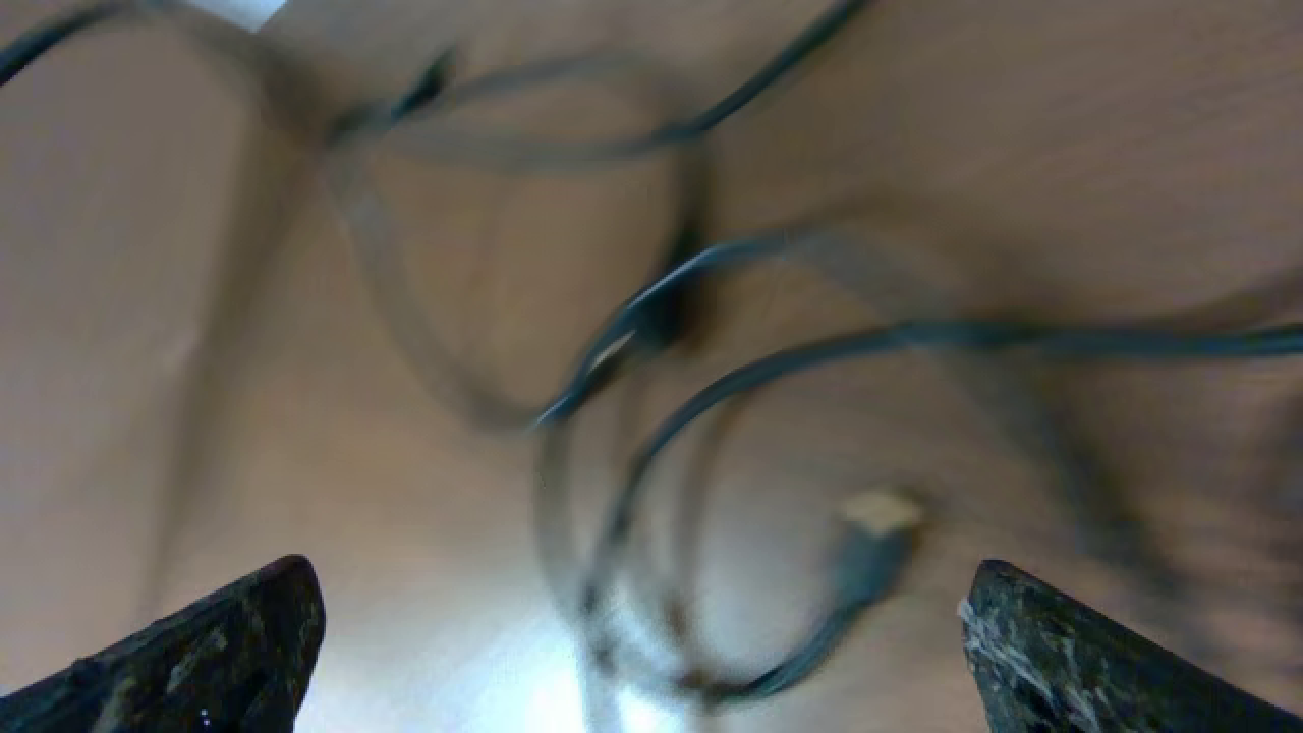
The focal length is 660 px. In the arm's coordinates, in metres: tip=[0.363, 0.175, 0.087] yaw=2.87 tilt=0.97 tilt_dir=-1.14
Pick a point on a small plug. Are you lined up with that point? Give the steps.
Small plug: at (884, 516)
Spot straight below the gripper: (922, 578)
Error right in the image ≈ -0.008 m
Error up in the image ≈ 0.015 m
Image right, in the arm's axes = (cos(yaw), sin(yaw)) = (cos(2.87), sin(2.87)) = (-0.963, 0.268)
Image up, in the arm's axes = (-sin(yaw), cos(yaw)) = (-0.268, -0.963)
Move = error right × image right + error up × image up = -0.008 × (-0.963, 0.268) + 0.015 × (-0.268, -0.963) = (0.004, -0.017) m
Target = tip + move = (0.363, 0.175) + (0.004, -0.017) = (0.367, 0.158) m
Distance to move = √(0.004² + (-0.017)²) = 0.017 m
Lined up (within 0.02 m)? 0.017 < 0.02, so yes
